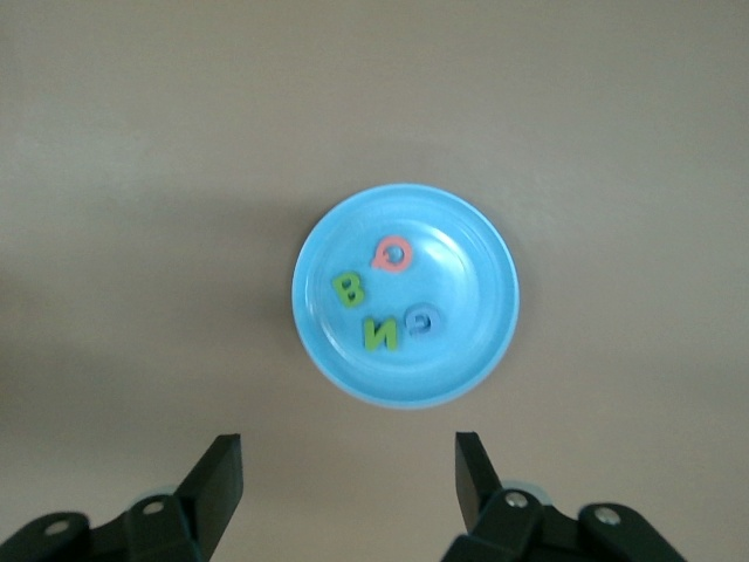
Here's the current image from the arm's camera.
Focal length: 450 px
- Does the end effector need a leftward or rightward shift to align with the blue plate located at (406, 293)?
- Right.
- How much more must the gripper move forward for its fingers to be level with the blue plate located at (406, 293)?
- 25.5 cm.
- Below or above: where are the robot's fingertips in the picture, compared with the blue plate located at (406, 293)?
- Below.
